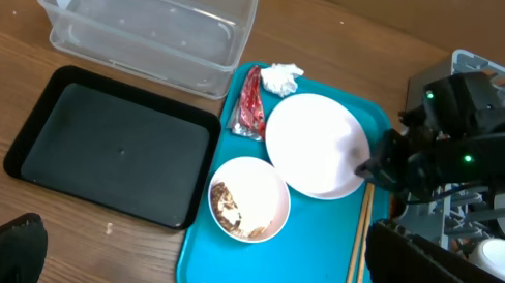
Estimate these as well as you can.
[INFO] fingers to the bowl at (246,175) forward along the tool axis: 34.8 cm
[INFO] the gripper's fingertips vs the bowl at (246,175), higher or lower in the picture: lower
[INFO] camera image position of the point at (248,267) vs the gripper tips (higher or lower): lower
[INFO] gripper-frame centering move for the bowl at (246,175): 5.9 cm to the right / 23.7 cm down
